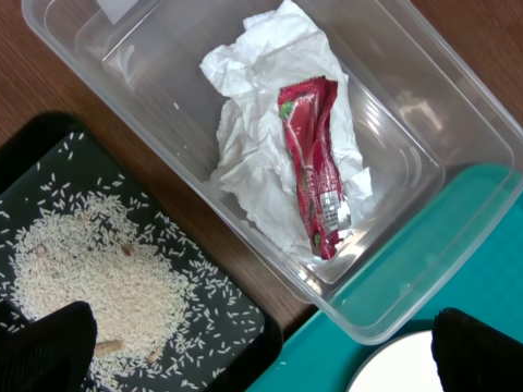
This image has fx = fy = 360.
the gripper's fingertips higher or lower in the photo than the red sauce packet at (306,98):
lower
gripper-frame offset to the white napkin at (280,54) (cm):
1.2 to the right, 5.0 up, 24.0 forward
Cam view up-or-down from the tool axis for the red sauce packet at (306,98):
up
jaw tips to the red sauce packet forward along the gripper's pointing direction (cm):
20.9
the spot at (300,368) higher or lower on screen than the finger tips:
lower
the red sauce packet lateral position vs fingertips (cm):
3.1 to the right
